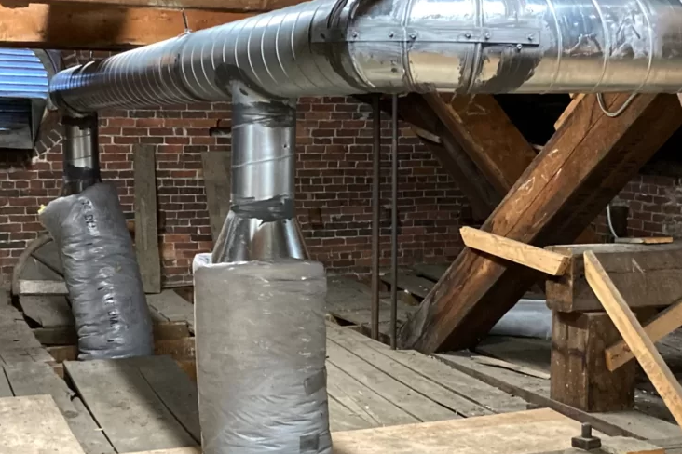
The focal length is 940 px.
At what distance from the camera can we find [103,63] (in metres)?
4.54

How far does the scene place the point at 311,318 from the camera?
8.48 feet

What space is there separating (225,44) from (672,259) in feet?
6.16

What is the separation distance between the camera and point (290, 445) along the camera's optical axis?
261cm

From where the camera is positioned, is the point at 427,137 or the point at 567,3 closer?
the point at 567,3

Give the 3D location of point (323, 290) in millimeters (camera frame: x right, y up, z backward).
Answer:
(-49, -180, -2637)

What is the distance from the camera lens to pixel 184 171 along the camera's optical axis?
22.7 ft

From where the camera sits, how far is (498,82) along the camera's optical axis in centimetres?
229

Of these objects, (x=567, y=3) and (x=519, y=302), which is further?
(x=519, y=302)

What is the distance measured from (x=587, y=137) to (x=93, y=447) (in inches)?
87.3

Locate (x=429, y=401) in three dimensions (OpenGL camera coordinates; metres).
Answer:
(0.37, -0.73, -3.93)

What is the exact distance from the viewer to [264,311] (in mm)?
2531

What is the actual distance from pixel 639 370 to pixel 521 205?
3.29 ft

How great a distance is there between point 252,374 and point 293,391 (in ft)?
0.41

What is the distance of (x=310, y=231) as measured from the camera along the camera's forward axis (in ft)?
23.7

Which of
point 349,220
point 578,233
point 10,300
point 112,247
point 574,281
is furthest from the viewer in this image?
point 349,220

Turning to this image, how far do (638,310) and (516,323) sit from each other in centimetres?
146

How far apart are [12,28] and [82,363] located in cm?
170

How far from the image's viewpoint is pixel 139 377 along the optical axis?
430cm

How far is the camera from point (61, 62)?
21.1 feet

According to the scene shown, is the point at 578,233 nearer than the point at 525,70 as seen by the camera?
No

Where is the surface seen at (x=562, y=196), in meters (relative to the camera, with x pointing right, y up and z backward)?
(0.91, 0.12, -3.90)

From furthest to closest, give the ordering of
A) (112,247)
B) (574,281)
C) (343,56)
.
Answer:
(112,247), (574,281), (343,56)
